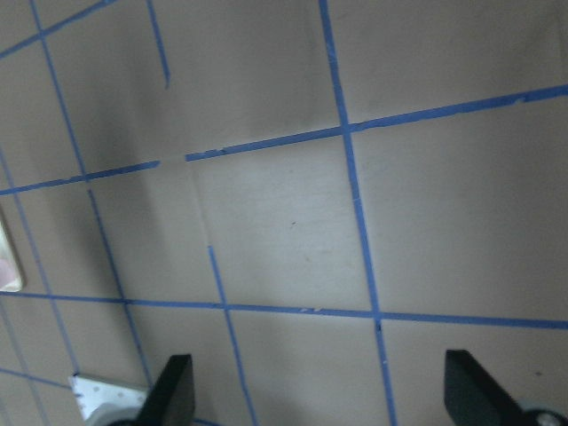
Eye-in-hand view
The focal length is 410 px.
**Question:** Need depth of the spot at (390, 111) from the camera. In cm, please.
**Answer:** 45.2

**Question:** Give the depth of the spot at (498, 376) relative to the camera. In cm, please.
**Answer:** 47.7

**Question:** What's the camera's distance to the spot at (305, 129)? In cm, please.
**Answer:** 50.5

